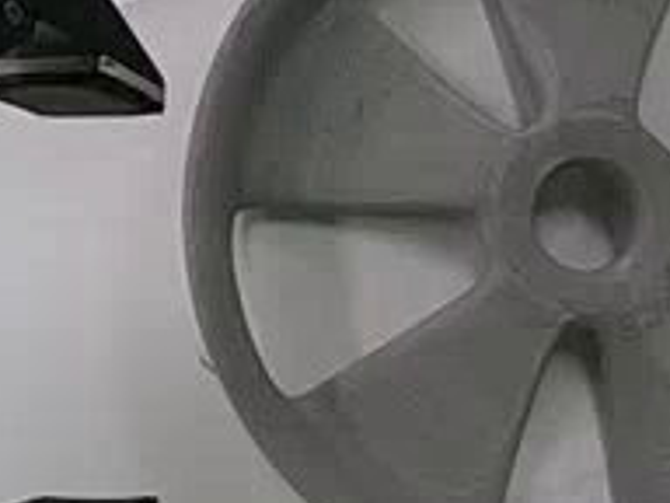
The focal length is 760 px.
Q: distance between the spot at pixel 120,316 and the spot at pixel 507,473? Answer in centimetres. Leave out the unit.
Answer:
16.9
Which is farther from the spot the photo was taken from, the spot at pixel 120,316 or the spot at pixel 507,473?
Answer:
spot at pixel 120,316
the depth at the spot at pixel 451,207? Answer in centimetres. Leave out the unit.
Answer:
27.6
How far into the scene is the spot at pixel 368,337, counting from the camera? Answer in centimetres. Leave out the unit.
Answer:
31.0
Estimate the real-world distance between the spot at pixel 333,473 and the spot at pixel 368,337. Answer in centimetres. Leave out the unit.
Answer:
5.8
